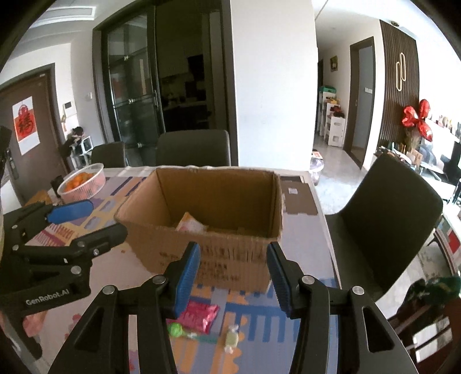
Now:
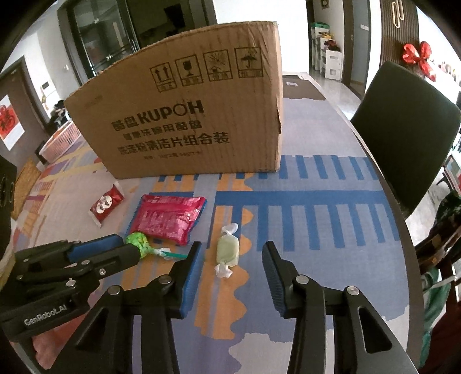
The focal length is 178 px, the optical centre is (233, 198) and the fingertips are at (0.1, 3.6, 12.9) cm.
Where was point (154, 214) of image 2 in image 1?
[187, 313]
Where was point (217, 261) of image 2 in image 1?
[225, 344]
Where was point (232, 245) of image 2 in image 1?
[234, 337]
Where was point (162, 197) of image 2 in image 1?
[191, 302]
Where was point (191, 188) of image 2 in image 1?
[209, 296]
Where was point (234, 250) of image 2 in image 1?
[235, 339]
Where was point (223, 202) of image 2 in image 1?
[230, 310]
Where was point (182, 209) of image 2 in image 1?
[206, 312]
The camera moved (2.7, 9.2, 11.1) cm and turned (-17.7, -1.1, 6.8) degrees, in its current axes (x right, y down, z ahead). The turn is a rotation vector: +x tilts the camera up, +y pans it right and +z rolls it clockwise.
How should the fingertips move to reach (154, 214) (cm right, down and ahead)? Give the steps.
Match in image 1: (187, 313)
Lens distortion: large, but it mostly cancels out here
Corrected for the turn = (187, 313) rotated by (17.7, 1.1, -6.8) degrees = (206, 250)
Parallax in x = 206 − 154 = 52 px
Pixels from centre = 206 − 233 = -27 px
Depth = (focal length × move right − pixels from centre × move ahead) / parallax = (178 × 2.7 − (-27) × 11.1) / 52 = (480.6 − (-299.7)) / 52 = 780.3 / 52 = 15.0 cm
Right of the camera ≈ -7.2 cm
Down from the camera ≈ 1.5 cm
Offset = (right, down, depth) − fingertips = (-7.2, 1.5, 15.0) − (0.1, 3.6, 12.9) = (-7.3, -2.1, 2.1) cm
Between the fingers? no
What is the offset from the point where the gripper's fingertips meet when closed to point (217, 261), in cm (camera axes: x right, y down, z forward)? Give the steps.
Match in image 1: (225, 344)
Lens distortion: too large to triangulate
Estimated depth ≈ 13.1 cm
Right of the camera ≈ -1.2 cm
Down from the camera ≈ 4.9 cm
Offset = (right, down, depth) − fingertips = (-1.2, 4.9, 13.1) − (0.1, 3.6, 12.9) = (-1.3, 1.3, 0.2) cm
Between the fingers? maybe
